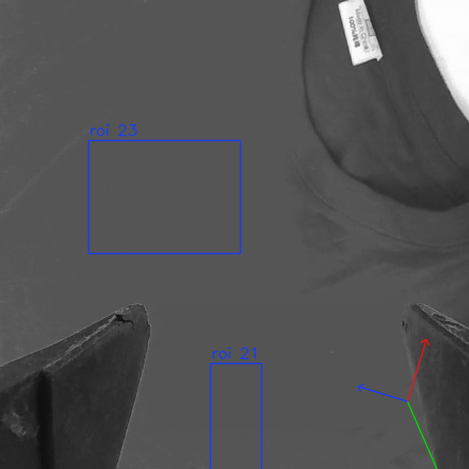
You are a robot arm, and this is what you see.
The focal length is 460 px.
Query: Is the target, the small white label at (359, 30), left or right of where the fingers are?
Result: right
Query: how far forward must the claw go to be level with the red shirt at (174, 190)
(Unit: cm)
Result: 14.6 centimeters
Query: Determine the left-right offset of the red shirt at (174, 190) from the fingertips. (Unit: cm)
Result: 6.7 centimeters to the left
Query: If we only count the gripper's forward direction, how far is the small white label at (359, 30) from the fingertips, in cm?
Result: 13.6 centimeters
